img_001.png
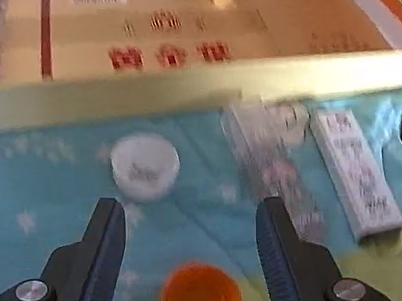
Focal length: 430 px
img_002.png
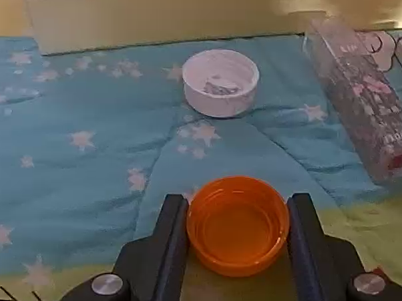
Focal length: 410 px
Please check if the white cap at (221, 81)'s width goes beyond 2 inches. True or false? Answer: False
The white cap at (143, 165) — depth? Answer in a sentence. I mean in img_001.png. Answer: The white cap at (143, 165) has a depth from the camera of 7.5 inches.
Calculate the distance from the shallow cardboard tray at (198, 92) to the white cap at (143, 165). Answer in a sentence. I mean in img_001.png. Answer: The real-world distance between the shallow cardboard tray at (198, 92) and the white cap at (143, 165) is approximately 2.0 inches.
